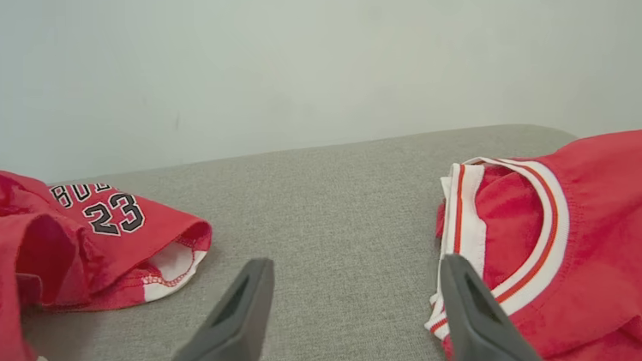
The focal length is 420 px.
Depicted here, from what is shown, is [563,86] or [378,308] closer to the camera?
[378,308]

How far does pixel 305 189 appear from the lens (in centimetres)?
36.3

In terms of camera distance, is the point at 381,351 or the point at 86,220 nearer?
the point at 381,351

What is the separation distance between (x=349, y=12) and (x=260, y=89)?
0.510 ft

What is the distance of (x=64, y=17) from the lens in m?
0.58

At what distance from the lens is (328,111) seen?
25.14 inches

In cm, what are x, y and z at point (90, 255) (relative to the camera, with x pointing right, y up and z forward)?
(-13.7, -4.5, 26.2)

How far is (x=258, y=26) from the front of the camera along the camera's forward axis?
0.59m

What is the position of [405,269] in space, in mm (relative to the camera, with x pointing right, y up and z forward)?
(53, -55, 254)

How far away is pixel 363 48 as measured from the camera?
610 millimetres

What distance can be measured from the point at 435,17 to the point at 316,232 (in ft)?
1.39

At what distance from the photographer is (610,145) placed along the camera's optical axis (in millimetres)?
258

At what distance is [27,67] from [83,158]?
125 mm

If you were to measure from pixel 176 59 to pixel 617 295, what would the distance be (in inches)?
22.53

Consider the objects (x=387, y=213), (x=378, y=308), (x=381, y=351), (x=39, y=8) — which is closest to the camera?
(x=381, y=351)

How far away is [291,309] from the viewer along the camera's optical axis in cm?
23.5

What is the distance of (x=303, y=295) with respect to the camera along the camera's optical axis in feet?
0.80

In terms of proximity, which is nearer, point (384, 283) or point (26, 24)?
point (384, 283)

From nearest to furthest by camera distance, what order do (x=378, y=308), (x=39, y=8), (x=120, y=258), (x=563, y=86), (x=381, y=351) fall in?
(x=381, y=351)
(x=378, y=308)
(x=120, y=258)
(x=39, y=8)
(x=563, y=86)

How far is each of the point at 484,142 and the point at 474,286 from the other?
0.39 metres

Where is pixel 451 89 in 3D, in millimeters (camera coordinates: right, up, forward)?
(193, 133, 636)

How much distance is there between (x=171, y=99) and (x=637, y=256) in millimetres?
575

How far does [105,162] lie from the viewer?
0.65 m
